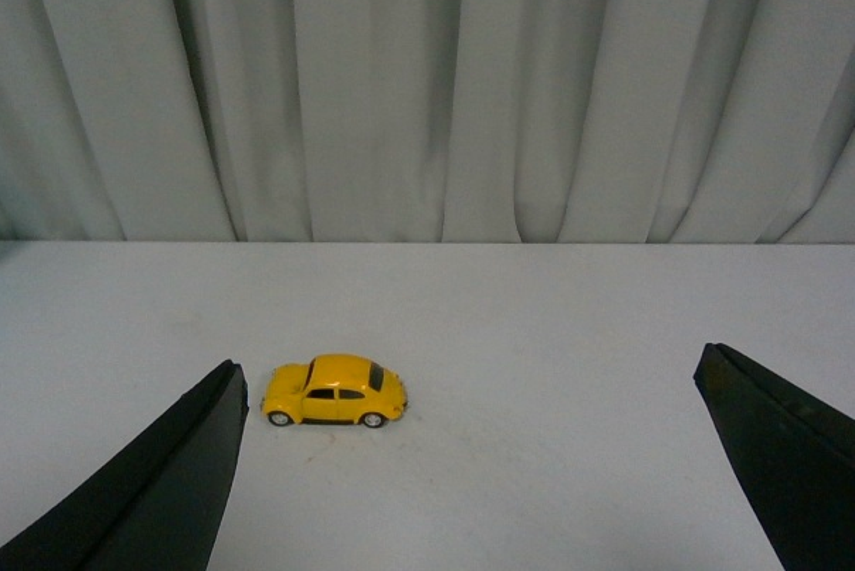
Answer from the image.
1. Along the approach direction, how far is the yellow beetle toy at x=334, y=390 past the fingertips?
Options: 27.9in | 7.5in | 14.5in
7.5in
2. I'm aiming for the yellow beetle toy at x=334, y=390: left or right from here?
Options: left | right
left
